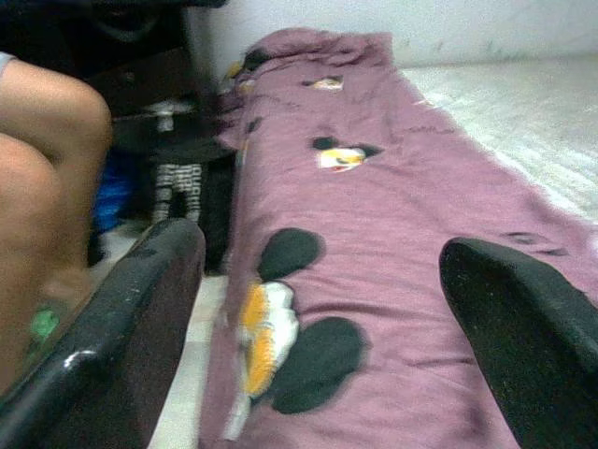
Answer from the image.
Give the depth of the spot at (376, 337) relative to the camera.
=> 0.346 m
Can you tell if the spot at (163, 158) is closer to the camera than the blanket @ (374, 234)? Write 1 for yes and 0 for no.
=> 0
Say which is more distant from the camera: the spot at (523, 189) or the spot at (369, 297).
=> the spot at (523, 189)
